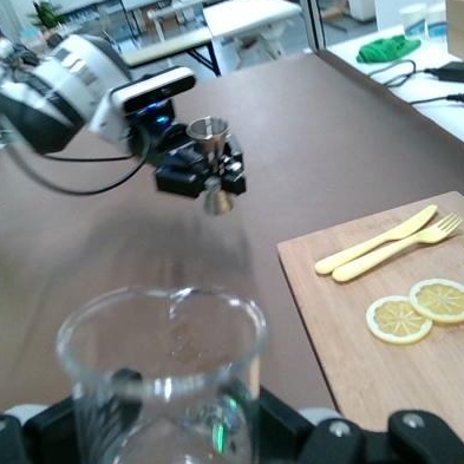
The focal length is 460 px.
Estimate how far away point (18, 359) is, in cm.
56.0
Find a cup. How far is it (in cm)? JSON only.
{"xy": [161, 363], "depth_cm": 15.3}
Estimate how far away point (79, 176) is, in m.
1.084
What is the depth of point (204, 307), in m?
0.150
